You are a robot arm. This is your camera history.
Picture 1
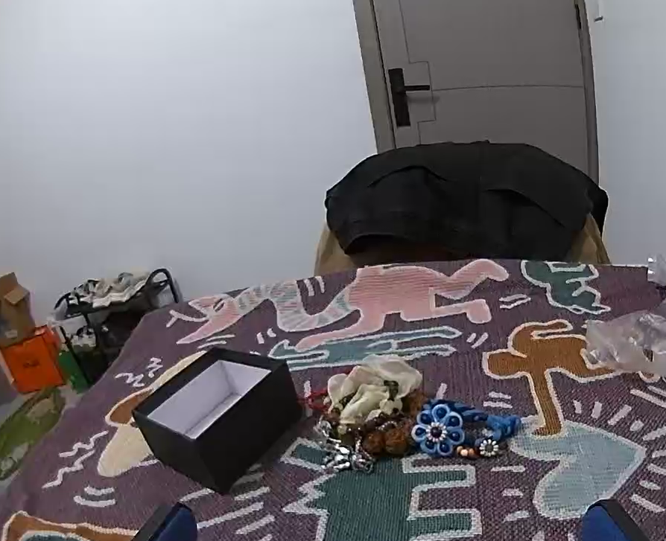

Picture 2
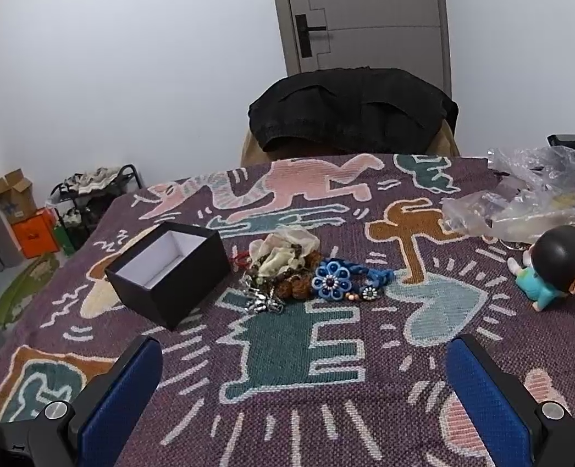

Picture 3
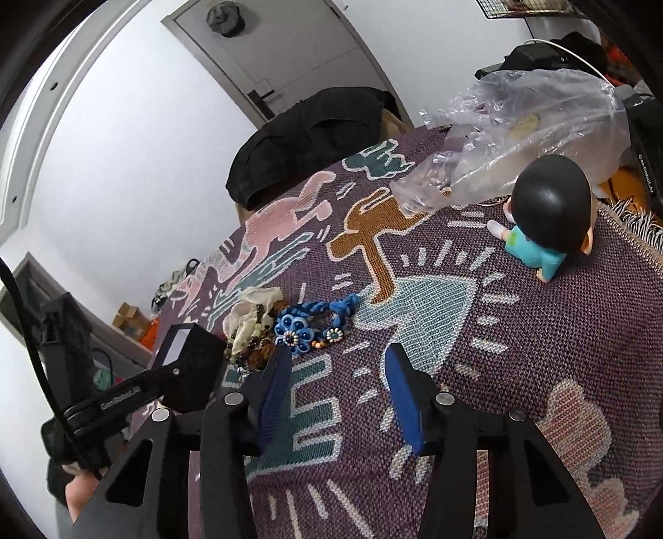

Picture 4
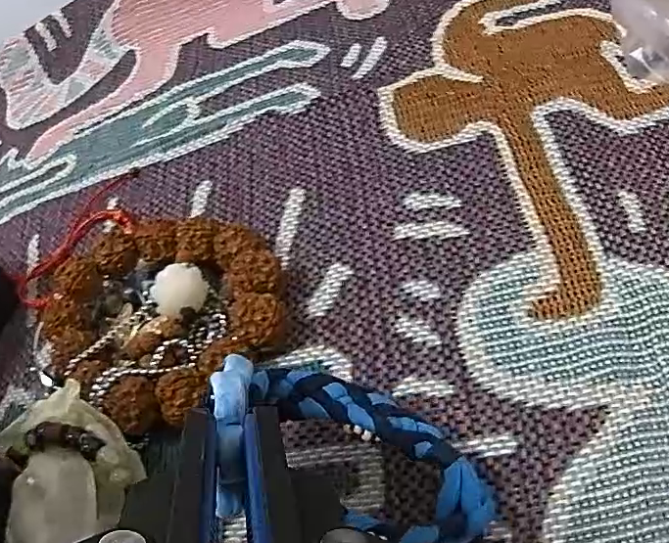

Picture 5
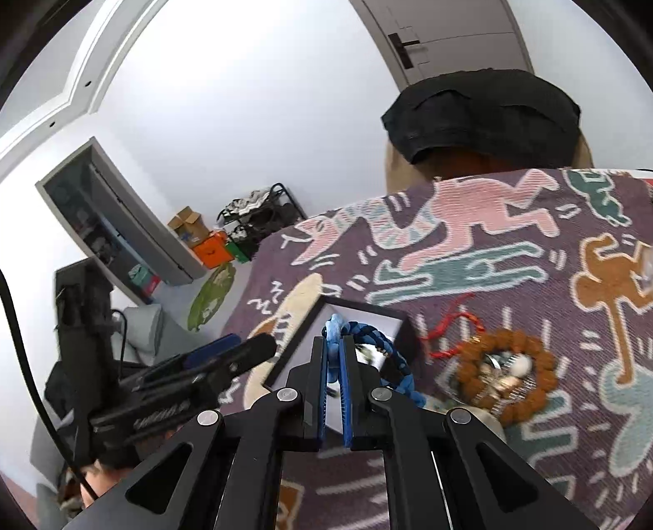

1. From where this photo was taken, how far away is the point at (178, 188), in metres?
2.07 m
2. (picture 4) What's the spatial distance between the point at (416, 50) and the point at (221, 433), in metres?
0.21 m
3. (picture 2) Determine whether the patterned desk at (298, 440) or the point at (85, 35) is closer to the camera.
the patterned desk at (298, 440)
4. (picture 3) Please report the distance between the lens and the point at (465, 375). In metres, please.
0.15 m
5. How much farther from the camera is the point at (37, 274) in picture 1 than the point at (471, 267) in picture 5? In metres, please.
1.93 m
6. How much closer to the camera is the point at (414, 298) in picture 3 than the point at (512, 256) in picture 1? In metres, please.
0.50 m
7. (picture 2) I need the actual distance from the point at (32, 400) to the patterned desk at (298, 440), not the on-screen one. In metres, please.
0.30 m
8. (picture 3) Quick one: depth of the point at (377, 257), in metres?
0.26 m
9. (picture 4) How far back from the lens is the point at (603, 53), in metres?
0.23 m
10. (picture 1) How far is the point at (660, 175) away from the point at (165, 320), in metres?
1.38 m
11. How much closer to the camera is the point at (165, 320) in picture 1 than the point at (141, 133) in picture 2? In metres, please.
1.15 m
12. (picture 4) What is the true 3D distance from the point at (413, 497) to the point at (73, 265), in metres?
0.15 m
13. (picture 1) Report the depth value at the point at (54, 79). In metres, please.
1.80 m
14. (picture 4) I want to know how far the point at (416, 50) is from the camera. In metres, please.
0.27 m
